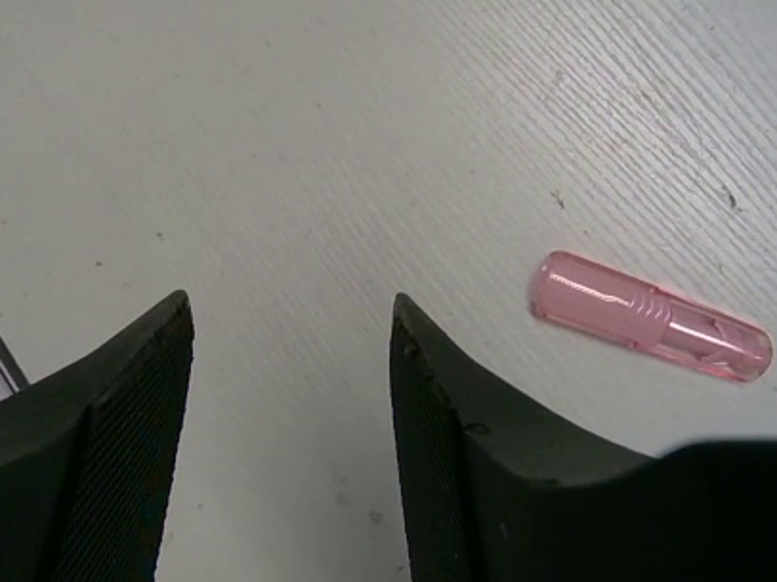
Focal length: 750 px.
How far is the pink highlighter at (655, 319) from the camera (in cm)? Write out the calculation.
Physical size ≈ 8.5 cm
Opposite edges: (536, 279), (769, 358)
Apparent size = √((769 − 536)² + (358 − 279)²) = 246 px
Distance = focal length × physical size ÷ apparent size = 750 × 8.5 ÷ 246 = 25.9 cm
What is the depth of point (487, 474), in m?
0.066
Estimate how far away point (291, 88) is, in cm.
33.2
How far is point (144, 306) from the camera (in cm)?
34.9
